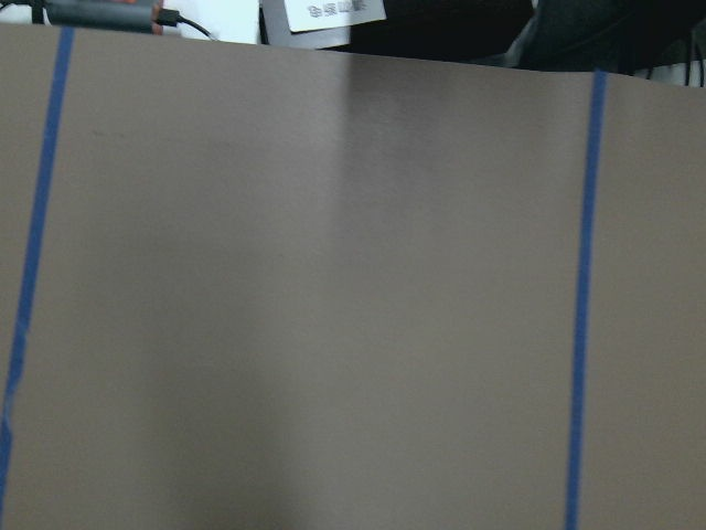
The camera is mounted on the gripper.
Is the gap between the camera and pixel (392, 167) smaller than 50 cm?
yep
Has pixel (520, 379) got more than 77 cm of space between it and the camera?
nope
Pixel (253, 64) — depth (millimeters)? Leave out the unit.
375
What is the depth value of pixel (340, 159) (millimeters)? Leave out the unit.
375
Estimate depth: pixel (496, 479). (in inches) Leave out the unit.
14.7
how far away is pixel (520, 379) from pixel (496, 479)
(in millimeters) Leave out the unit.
75
